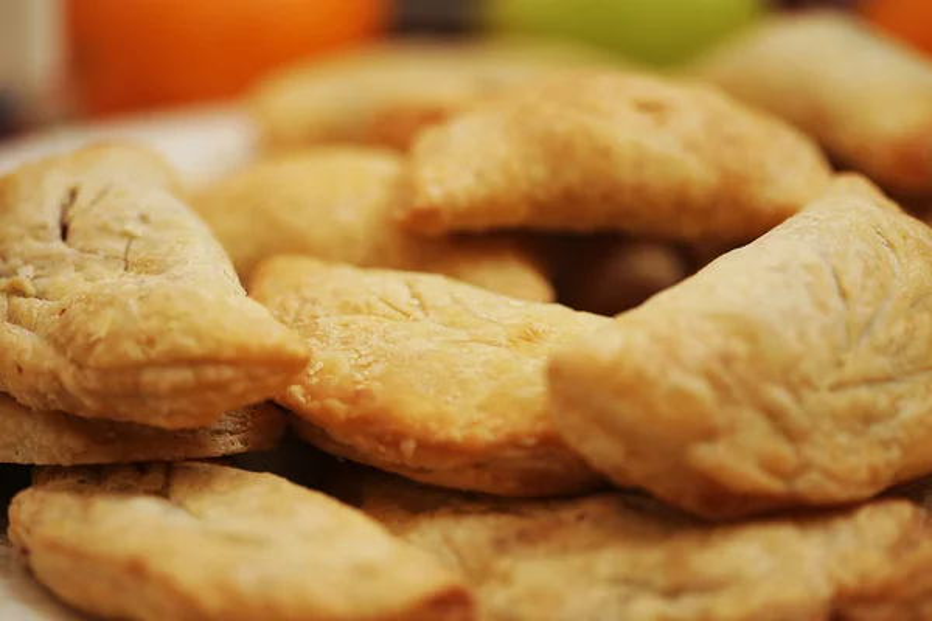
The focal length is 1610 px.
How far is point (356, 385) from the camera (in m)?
0.302
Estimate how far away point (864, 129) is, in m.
0.418
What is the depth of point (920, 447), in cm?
28.7
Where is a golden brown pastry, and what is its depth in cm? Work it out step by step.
Pixel: (612, 163)
Endpoints: (413, 163), (824, 160)
Apparent span = sqrt((824 - 413)^2 + (163 - 160)^2) = 411 px
Actual span: about 9.3 cm
Distance = focal length * actual span / apparent span = 1610 * 9.3 / 411 = 36.4 cm
